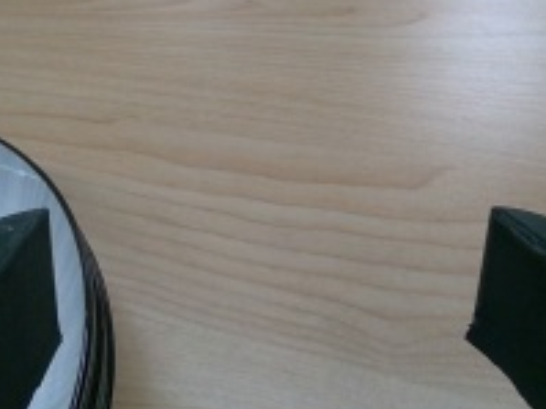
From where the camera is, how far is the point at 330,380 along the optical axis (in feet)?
0.571

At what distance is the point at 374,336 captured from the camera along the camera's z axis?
182 millimetres

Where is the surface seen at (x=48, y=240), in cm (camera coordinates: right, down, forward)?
(-3.5, 0.6, 9.1)

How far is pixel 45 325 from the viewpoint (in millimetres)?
89

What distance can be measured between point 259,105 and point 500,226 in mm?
169

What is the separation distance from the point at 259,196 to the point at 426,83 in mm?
90

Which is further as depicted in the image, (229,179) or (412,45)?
(412,45)

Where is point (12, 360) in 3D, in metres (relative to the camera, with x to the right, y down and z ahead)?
(-0.035, 0.021, 0.078)

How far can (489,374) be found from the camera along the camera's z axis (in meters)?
0.174

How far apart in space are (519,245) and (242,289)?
0.384 feet

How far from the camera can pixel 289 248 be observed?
204 mm

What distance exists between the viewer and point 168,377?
176 millimetres

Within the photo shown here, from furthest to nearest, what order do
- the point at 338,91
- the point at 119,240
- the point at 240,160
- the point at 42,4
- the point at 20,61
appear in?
the point at 42,4, the point at 20,61, the point at 338,91, the point at 240,160, the point at 119,240

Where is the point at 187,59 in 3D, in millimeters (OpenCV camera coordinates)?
(-40, -67, 274)

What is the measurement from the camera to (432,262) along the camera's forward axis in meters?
0.199

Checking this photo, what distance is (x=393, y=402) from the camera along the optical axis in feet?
0.556

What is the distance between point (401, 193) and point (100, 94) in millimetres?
138

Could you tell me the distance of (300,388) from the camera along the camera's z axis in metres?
0.173

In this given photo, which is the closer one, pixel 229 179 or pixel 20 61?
pixel 229 179

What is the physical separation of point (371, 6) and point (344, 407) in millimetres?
197

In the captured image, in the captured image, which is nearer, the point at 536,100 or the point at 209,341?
the point at 209,341

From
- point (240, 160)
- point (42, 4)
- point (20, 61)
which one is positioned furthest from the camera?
point (42, 4)

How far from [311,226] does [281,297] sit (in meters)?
0.030
